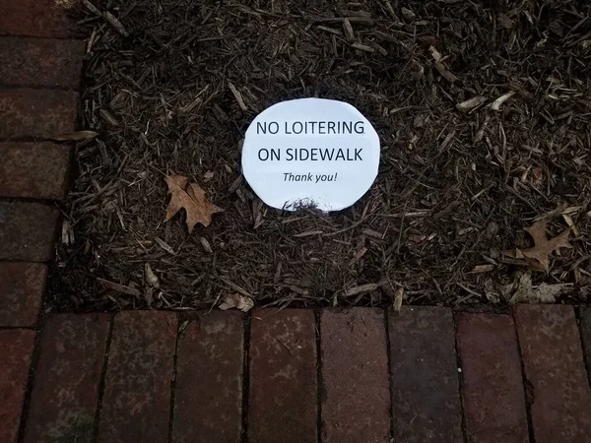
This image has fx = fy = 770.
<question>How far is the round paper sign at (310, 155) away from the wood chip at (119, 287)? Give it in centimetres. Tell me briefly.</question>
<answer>About 36.3cm, straight-line.</answer>
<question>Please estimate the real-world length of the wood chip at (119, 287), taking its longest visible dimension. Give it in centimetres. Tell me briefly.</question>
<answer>It comes to about 7.0cm.</answer>
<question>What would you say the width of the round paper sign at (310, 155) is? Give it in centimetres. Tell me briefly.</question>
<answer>Around 21.7cm across.</answer>
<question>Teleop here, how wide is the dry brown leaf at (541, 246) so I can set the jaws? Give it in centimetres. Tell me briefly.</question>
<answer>About 7.4cm.</answer>
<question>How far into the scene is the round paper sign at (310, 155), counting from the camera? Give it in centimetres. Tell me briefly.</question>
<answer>122.8cm.</answer>
